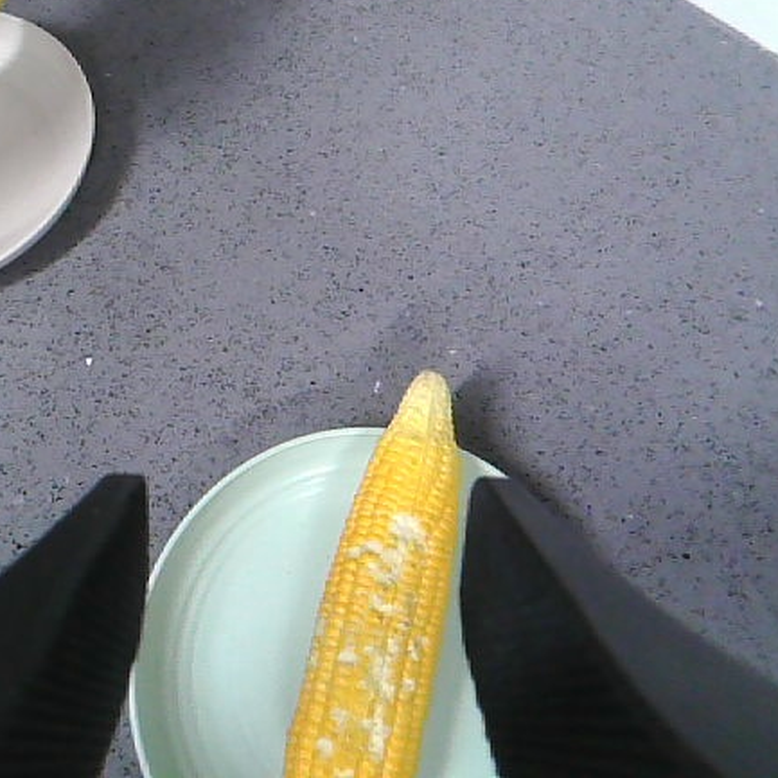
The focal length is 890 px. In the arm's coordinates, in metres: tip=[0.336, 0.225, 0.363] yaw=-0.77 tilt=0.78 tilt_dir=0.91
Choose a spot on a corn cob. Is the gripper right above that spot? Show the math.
Corn cob: at (365, 701)
Spot straight below the gripper: (365, 642)
Offset right in the picture ≈ -0.001 m
Offset up in the picture ≈ -0.020 m
Picture right, in the arm's axes = (cos(yaw), sin(yaw)) = (cos(-0.77), sin(-0.77)) = (0.718, -0.696)
Picture up, in the arm's axes = (-sin(yaw), cos(yaw)) = (0.696, 0.718)
Move = offset right · picture right + offset up · picture up = -0.001 · (0.718, -0.696) + (-0.020) · (0.696, 0.718) = (-0.015, -0.014) m
Goal = tip + move = (0.336, 0.225) + (-0.015, -0.014) = (0.321, 0.211) m
Length of the move = √((-0.015)² + (-0.014)²) = 0.021 m
Lined up (within 0.02 m)? 0.021 ≥ 0.02, so no
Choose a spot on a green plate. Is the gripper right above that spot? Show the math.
Green plate: at (241, 570)
Spot straight below the gripper: (365, 642)
Offset right in the picture ≈ -0.056 m
Offset up in the picture ≈ 0.032 m
Picture right, in the arm's axes = (cos(yaw), sin(yaw)) = (cos(-0.77), sin(-0.77)) = (0.718, -0.696)
Picture up, in the arm's axes = (-sin(yaw), cos(yaw)) = (0.696, 0.718)
Move = offset right · picture right + offset up · picture up = -0.056 · (0.718, -0.696) + 0.032 · (0.696, 0.718) = (-0.018, 0.062) m
Goal = tip + move = (0.336, 0.225) + (-0.018, 0.062) = (0.318, 0.287) m
Length of the move = √((-0.018)² + 0.062²) = 0.065 m
Lined up (within 0.02 m)? 0.065 ≥ 0.02, so no
